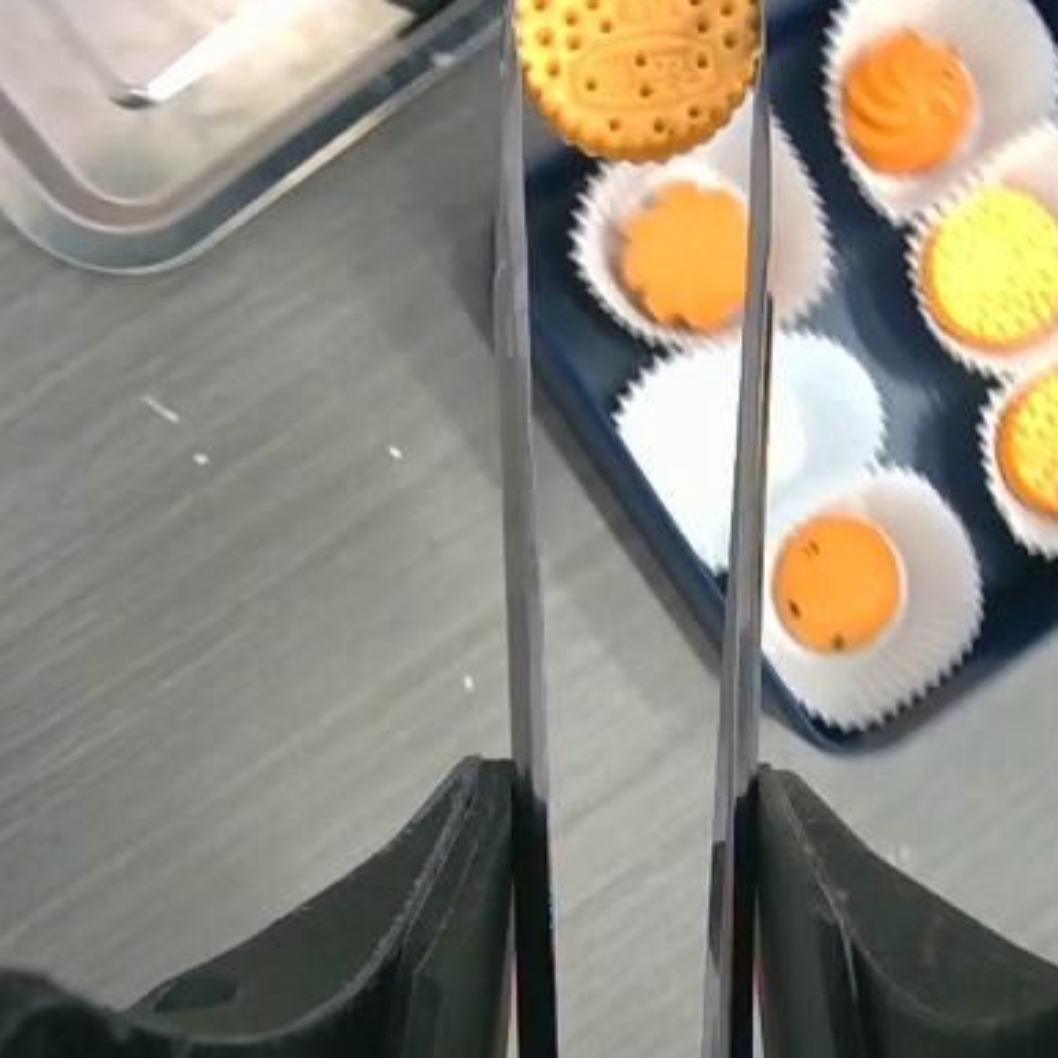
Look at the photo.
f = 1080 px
> For a two-finger grasp, how wide is the orange cookie at [908, 86] in inches?
1.6 inches
> distance camera the orange cookie at [908, 86]
(Unit: inches)
12.6 inches
